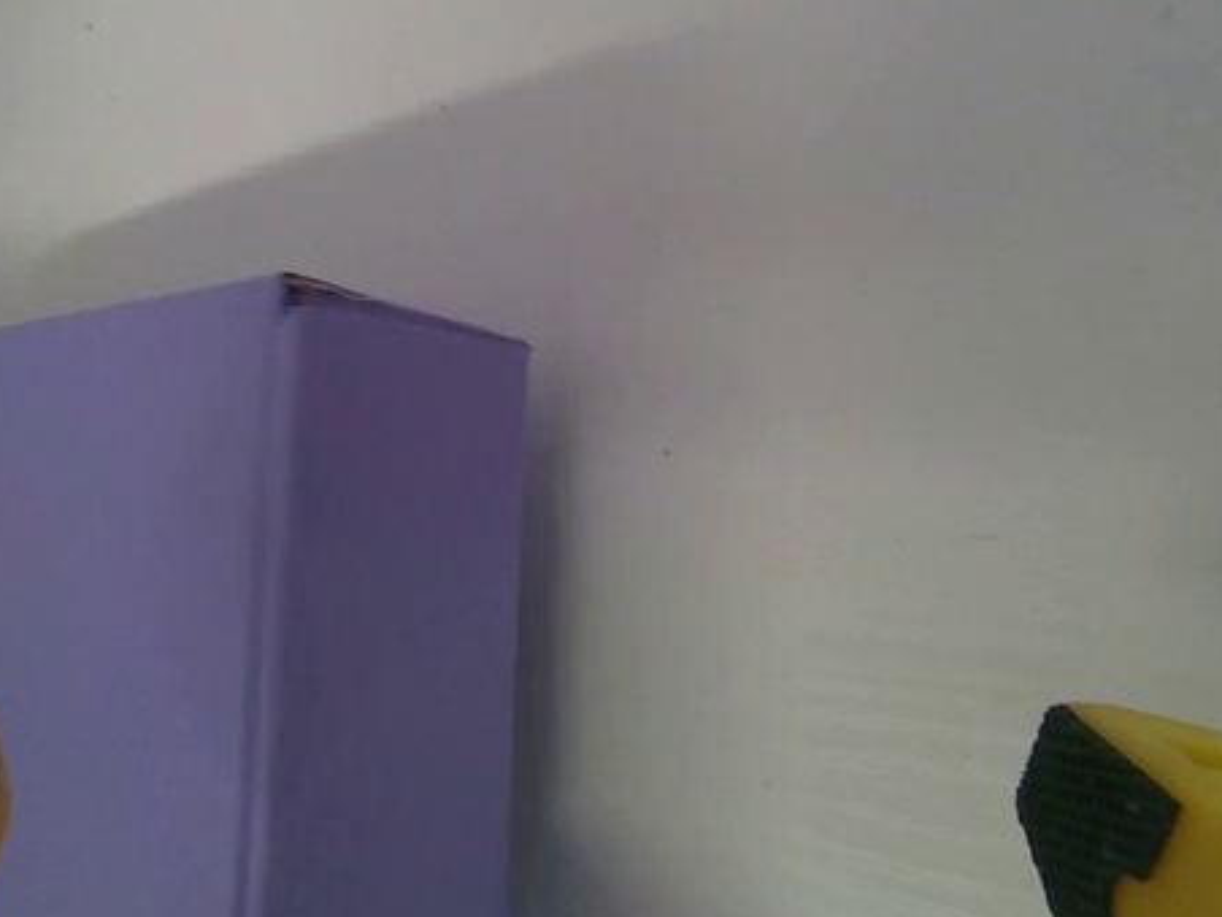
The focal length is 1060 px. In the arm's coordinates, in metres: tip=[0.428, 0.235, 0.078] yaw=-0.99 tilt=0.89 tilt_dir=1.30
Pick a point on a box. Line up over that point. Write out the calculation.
Box: pixel (214, 569)
Where the gripper would land: (794, 694)
Gap right in the image ≈ -0.050 m
Gap up in the image ≈ 0.017 m
Image right, in the arm's axes = (cos(yaw), sin(yaw)) = (cos(-0.99), sin(-0.99)) = (0.549, -0.836)
Image up, in the arm's axes = (-sin(yaw), cos(yaw)) = (0.836, 0.549)
Move = gap right · image right + gap up · image up = -0.050 · (0.549, -0.836) + 0.017 · (0.836, 0.549) = (-0.013, 0.051) m
New position = tip + move = (0.428, 0.235) + (-0.013, 0.051) = (0.415, 0.286) m
Length of the move = √((-0.013)² + 0.051²) = 0.053 m
Lined up before moving (within 0.02 m)? 0.053 ≥ 0.02, so no
